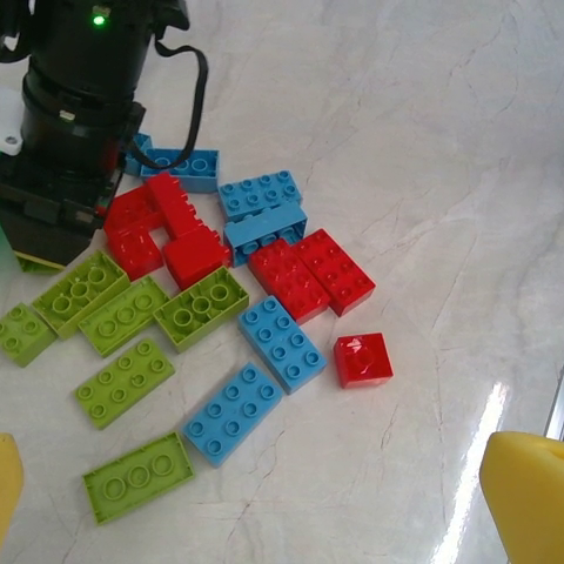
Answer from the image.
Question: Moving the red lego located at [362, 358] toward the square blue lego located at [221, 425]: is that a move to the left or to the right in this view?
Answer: left

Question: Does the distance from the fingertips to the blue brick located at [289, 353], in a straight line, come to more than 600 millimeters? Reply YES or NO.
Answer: NO

